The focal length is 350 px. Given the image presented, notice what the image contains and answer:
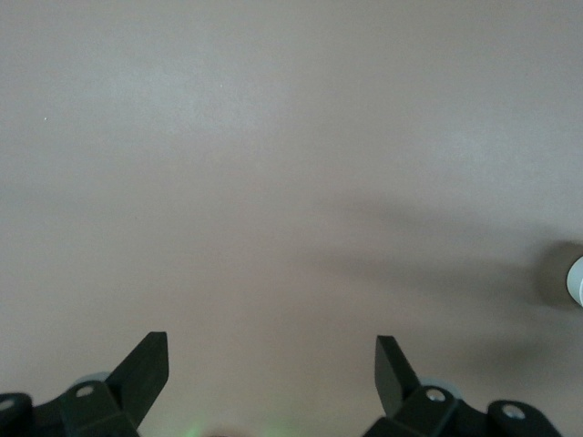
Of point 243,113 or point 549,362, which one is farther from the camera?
point 549,362

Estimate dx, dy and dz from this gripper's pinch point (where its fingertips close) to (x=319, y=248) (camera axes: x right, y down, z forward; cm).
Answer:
(5.2, -1.8, 42.9)

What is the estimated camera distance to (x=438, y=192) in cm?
57.4

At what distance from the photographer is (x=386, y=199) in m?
0.577

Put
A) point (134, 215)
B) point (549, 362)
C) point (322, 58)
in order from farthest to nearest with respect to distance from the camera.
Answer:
point (549, 362)
point (134, 215)
point (322, 58)

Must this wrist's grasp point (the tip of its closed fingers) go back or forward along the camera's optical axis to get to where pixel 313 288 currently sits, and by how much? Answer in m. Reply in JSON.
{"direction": "forward", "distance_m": 0.442}

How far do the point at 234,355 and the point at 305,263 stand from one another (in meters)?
0.214

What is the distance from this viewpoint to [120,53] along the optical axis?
0.535 metres

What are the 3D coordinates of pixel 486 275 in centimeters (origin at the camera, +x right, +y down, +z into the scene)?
(32.9, 9.1, 60.0)

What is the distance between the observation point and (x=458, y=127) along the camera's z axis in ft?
1.816

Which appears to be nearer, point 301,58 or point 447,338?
point 301,58

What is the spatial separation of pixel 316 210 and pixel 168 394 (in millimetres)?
439

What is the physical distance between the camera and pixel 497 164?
0.564 m

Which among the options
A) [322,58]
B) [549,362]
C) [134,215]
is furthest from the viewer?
[549,362]

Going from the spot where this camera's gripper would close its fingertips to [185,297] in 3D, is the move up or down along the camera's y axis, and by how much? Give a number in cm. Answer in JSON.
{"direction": "down", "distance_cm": 6.8}

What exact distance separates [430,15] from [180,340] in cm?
66.8

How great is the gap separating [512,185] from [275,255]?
0.405 m

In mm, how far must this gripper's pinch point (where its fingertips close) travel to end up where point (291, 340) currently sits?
484

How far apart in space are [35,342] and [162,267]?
11.05 inches

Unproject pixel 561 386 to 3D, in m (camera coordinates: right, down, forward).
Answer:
(0.482, 0.296, 0.633)

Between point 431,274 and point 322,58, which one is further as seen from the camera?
point 431,274

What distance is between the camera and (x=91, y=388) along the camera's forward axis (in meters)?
0.106

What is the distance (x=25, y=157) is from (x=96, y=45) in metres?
0.215

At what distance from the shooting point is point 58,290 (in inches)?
24.08

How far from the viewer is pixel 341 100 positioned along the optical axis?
54.7 cm

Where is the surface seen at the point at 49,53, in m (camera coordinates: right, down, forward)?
(-0.374, -0.259, 0.536)

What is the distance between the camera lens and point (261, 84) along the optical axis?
0.543 meters
